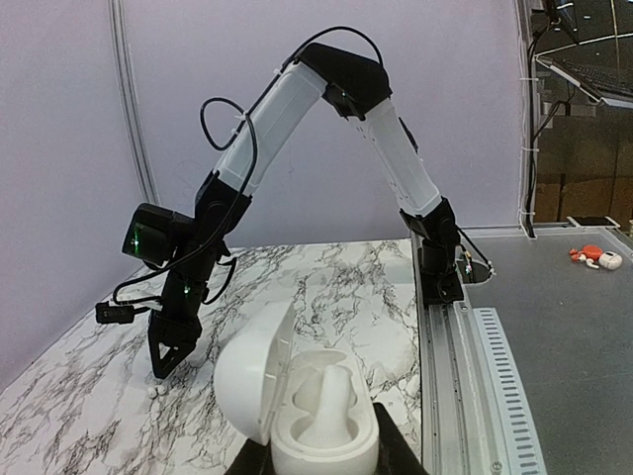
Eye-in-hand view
Measure how much further back the surface at (512,87) is relative to the surface at (165,307). I need it in centimeters. Number only.
Answer:
20.6
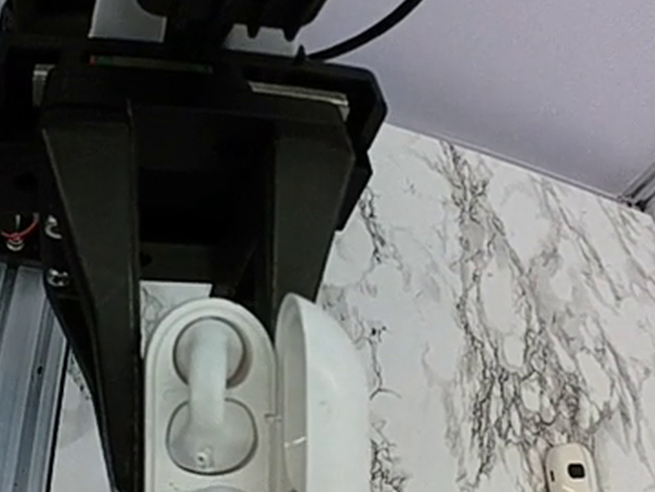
Measure how much further back the surface at (534,194) is relative to the surface at (202,361). I need it in centimeters. Number only.
Answer:
57.8
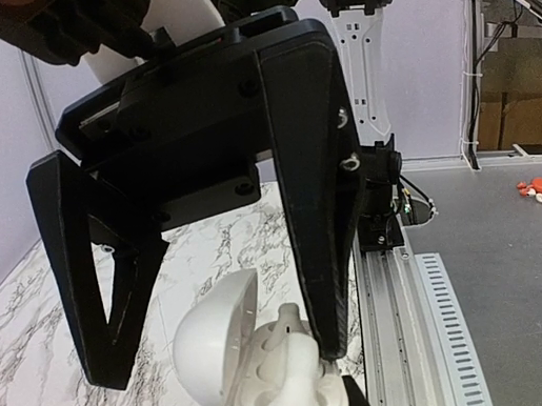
Measure how much further back the surface at (536,19) is relative to the surface at (231,80). I need it in centimeters. Number only.
Answer:
45.4
